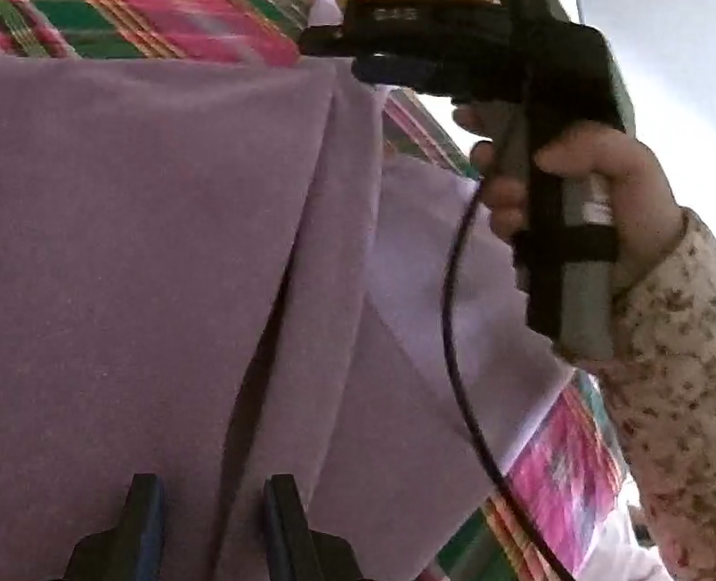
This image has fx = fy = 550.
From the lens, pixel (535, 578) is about 20.1 centimetres away.
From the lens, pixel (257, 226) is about 17.7 centimetres away.
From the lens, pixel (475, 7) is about 20.7 centimetres away.
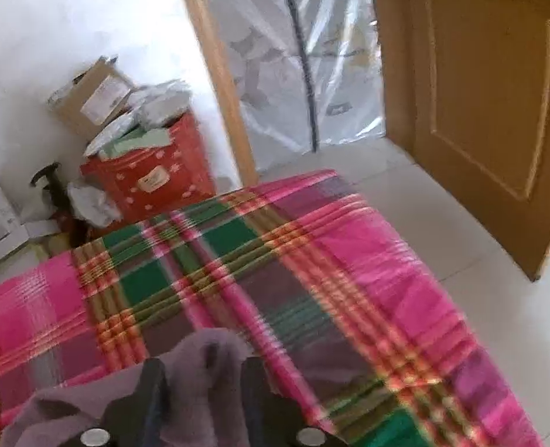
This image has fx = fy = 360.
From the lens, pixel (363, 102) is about 166.4 centimetres away.
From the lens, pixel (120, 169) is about 83.1 centimetres away.
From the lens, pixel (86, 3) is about 78.3 centimetres away.
